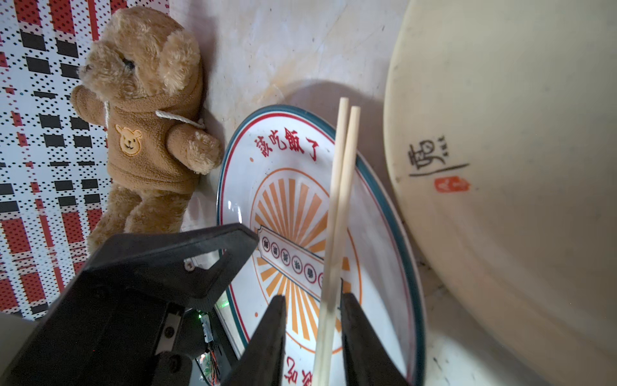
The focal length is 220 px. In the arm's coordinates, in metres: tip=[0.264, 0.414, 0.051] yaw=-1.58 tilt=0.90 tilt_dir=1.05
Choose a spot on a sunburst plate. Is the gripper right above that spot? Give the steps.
Sunburst plate: pixel (239, 187)
Spot straight below the gripper: (338, 298)
Offset right in the picture: about -0.118 m
Offset up in the picture: about 0.045 m
Picture right, in the arm's axes = (cos(yaw), sin(yaw)) = (cos(-1.58), sin(-1.58)) = (-0.009, -1.000)
Picture up, in the arm's axes = (-sin(yaw), cos(yaw)) = (1.000, -0.009)
Move = offset right * picture right + offset up * picture up = -0.118 * (-0.009, -1.000) + 0.045 * (1.000, -0.009) = (0.046, 0.118) m
Target = tip + move = (0.264, 0.414) + (0.046, 0.118) = (0.310, 0.532) m
Length of the move = sqrt(0.046^2 + 0.118^2) = 0.127 m
Lined up (within 0.02 m)? 0.127 >= 0.02, so no
